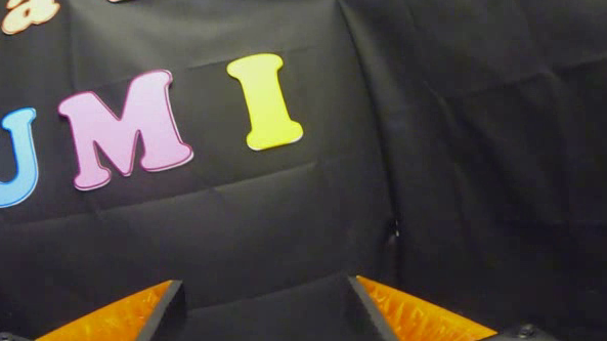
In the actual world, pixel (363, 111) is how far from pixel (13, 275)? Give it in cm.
118.4
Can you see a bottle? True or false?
false
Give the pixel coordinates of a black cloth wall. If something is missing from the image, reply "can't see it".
(504, 70)
